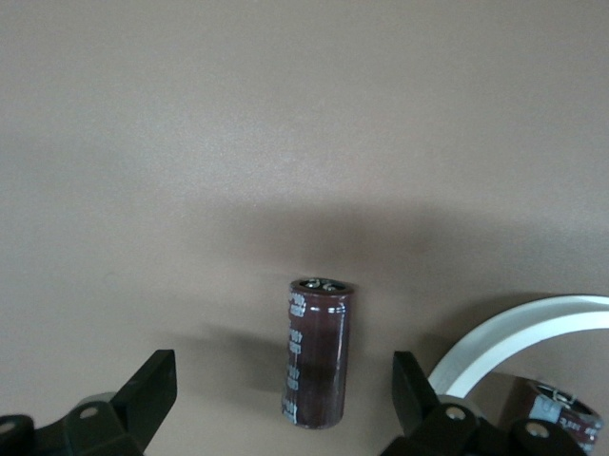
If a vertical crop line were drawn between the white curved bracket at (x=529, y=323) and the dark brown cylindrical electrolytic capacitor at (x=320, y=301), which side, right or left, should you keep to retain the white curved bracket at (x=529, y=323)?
right
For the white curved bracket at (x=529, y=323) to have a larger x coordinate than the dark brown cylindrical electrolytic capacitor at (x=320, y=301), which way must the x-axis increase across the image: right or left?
right
